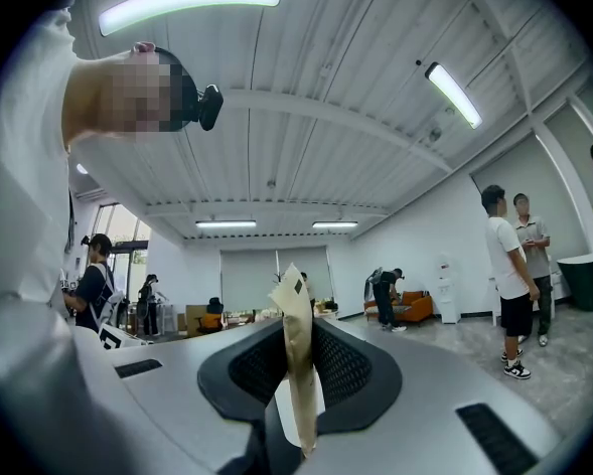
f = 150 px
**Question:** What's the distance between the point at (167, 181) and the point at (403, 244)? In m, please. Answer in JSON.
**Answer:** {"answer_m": 4.94}

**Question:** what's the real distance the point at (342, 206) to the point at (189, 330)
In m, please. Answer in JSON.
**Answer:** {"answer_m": 4.89}

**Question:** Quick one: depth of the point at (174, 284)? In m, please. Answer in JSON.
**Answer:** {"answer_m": 3.58}

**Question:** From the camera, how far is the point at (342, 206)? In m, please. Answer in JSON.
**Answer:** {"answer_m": 3.30}

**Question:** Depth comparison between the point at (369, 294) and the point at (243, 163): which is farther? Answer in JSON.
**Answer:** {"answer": "point at (369, 294)"}

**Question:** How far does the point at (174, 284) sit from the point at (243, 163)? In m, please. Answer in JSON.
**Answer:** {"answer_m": 3.93}

